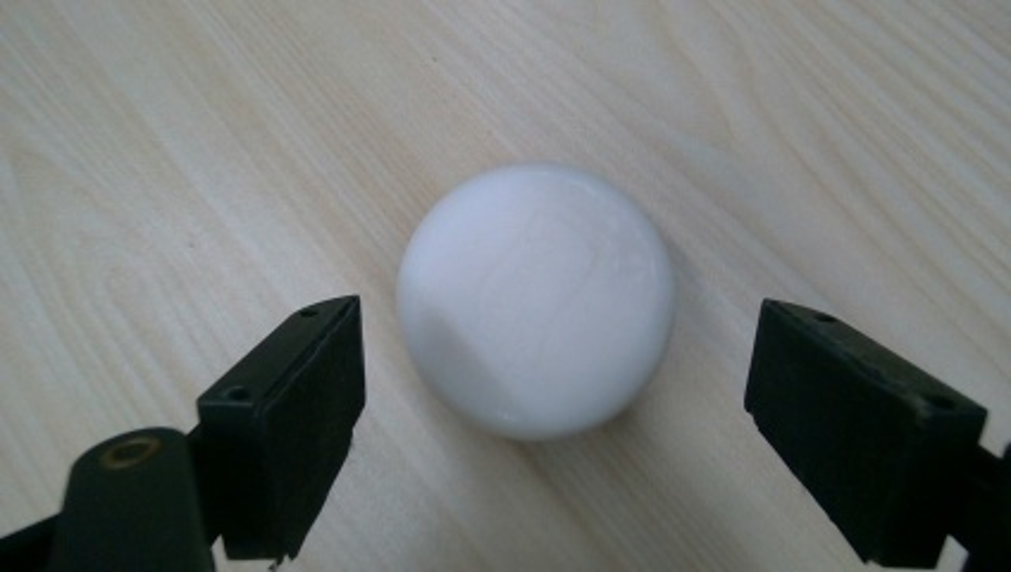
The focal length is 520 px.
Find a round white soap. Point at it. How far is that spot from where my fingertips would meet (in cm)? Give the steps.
Where the fingertips would meet: pixel (545, 315), depth ≈ 11.2 cm
Round white soap: pixel (535, 289), depth ≈ 11.5 cm
Forward = object depth - fingertip depth = 11.5 - 11.2 = 0.3 cm
Right of the fingertips ≈ -0.2 cm
Down from the fingertips ≈ -0.6 cm
Total distance = sqrt(forward^2 + right^2 + down^2) = sqrt(0.3^2 + (-0.2)^2 + (-0.6)^2) = 0.7 cm
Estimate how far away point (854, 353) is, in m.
0.07
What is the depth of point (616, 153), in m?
0.16
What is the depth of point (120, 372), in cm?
15.2
